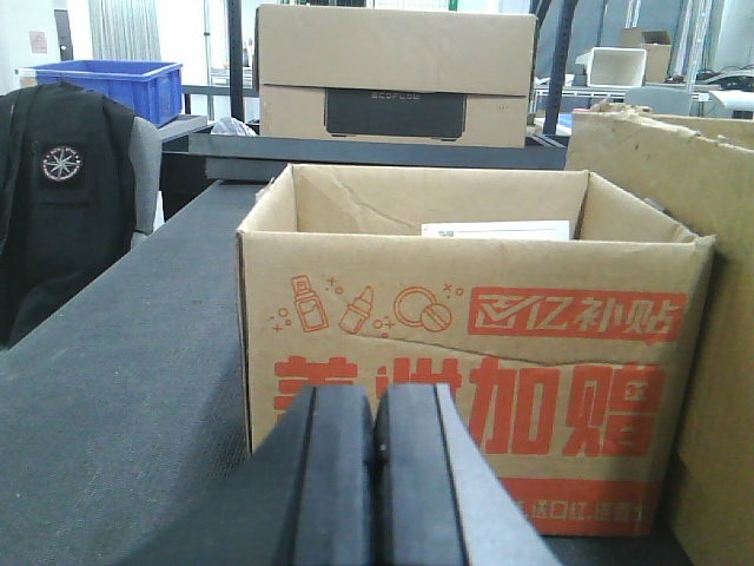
Query: Would you mind estimating how wide the black label is? Reply in plain English.
Result: The black label: about 0.080 m.
Query: Compute the norm of the vector from the black label to the black jacket. Reply in plain English.
Result: My estimate is 0.658 m.
Query: Need to know how long the black label is before moving on. Reply in plain English.
Result: It's about 0.257 m long.
Query: The black label or the red-printed carton: which one is farther away from the camera? Reply in plain English.
Result: The black label is further.
Query: Which of the black jacket and the large box is at the front, depth-wise? Reply in plain English.
Result: The large box is nearer the lens.
